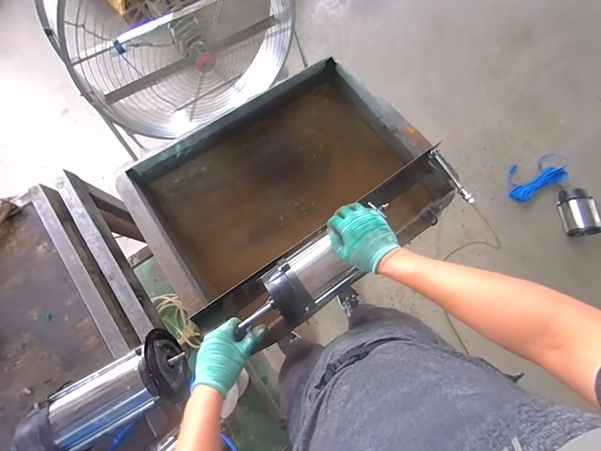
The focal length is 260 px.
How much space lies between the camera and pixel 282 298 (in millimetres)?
507

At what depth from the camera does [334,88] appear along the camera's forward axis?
83.7cm

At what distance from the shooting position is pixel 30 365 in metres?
0.56

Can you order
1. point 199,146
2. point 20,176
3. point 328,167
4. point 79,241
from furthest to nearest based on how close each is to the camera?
1. point 20,176
2. point 328,167
3. point 199,146
4. point 79,241

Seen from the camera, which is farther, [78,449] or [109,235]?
[109,235]

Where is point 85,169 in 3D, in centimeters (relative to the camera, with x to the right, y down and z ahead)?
(-131.7, -34.3, 157.7)

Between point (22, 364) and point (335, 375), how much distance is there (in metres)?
0.69

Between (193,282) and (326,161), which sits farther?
(326,161)

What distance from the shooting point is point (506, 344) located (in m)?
0.34

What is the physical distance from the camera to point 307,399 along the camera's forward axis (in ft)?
1.43

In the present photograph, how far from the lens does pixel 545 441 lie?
166mm

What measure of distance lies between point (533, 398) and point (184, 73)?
1.18m

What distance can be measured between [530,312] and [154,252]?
71.8cm

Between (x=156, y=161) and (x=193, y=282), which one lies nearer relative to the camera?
(x=193, y=282)

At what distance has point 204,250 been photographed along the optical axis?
79.2 centimetres

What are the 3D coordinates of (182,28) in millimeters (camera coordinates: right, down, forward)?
(-399, -668, 870)

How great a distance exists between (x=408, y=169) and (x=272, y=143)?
1.464ft

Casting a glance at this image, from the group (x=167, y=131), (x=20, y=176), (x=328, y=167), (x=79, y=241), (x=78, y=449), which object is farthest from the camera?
(x=20, y=176)

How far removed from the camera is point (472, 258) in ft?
4.65

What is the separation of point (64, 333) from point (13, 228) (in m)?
0.29

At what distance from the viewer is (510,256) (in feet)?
4.54

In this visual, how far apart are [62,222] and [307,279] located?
24.81 inches

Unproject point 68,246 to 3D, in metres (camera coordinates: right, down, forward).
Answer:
(-0.564, 0.050, 0.628)
